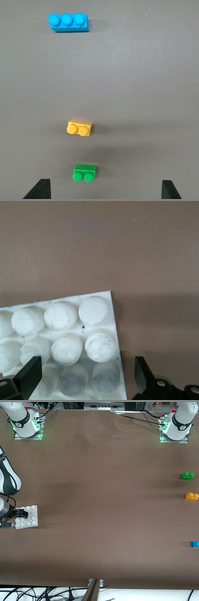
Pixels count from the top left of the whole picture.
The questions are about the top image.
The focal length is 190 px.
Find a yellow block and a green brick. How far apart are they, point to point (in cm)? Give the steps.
Yellow block: pixel (80, 128), depth ≈ 51.2 cm
Green brick: pixel (85, 172), depth ≈ 54.6 cm
Offset across the image ≈ 13.2 cm
Depth offset = 54.6 − 51.2 = 3.4 cm
Straight-line distance = √(offset across the image² + depth offset²) = √(13.2² + 3.4²) = 13.6 cm
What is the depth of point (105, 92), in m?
0.55
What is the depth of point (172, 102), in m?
0.55
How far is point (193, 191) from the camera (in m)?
0.60
